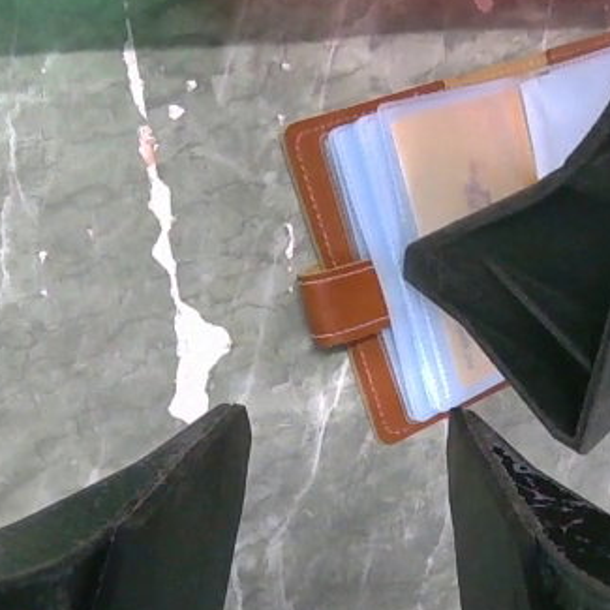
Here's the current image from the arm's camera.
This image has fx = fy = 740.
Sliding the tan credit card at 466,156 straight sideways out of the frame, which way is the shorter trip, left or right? right
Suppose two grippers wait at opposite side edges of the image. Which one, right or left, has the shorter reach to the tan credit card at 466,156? right
